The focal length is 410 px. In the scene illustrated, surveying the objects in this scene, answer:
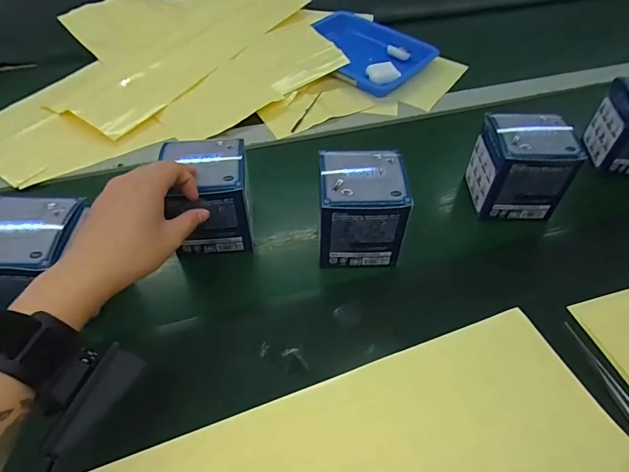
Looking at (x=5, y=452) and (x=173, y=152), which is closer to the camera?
(x=5, y=452)

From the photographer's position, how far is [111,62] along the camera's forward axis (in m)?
0.676

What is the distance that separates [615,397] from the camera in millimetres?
332

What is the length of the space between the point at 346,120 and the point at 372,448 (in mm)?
431

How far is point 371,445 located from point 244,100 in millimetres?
479

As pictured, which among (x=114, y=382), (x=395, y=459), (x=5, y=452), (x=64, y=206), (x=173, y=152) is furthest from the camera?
(x=173, y=152)

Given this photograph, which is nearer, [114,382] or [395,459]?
[114,382]

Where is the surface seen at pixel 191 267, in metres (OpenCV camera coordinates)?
(-0.134, 0.034, 0.444)

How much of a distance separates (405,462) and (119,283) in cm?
24.6

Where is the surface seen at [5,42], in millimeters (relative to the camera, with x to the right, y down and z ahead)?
(-541, -338, 711)

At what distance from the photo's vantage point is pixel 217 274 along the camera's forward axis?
447 mm

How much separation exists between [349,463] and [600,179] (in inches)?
18.92

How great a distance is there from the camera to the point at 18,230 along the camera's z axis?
1.093ft

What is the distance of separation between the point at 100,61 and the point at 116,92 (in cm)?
12.2

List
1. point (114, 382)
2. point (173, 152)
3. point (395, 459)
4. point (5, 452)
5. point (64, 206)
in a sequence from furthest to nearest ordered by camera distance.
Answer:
point (173, 152) > point (64, 206) > point (395, 459) > point (114, 382) > point (5, 452)

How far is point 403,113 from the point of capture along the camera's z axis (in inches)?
23.91

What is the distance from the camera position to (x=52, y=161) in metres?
0.527

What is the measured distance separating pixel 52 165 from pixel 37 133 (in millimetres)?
69

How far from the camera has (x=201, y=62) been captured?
26.19 inches

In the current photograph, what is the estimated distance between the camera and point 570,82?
66.0 centimetres

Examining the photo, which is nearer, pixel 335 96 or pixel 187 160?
pixel 187 160

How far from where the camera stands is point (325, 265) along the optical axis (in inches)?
16.70

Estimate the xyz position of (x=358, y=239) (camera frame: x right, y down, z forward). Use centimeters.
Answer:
(4.3, 0.3, 39.1)
